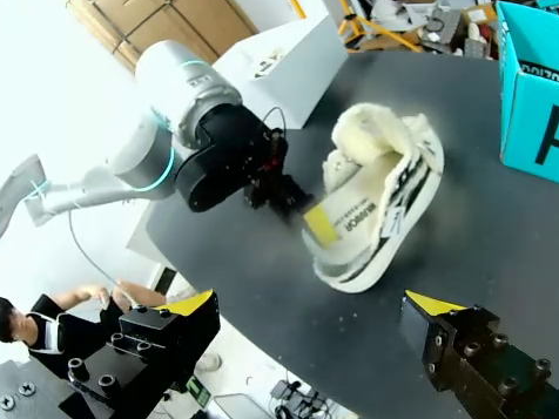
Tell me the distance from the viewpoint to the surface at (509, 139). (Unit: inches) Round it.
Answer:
8 in.
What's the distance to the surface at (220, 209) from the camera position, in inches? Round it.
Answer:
20 in.
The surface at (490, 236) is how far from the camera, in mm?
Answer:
214 mm.
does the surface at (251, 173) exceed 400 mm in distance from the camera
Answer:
No.
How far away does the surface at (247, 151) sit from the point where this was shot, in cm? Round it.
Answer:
23 cm.
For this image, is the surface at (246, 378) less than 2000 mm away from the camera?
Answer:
Yes.
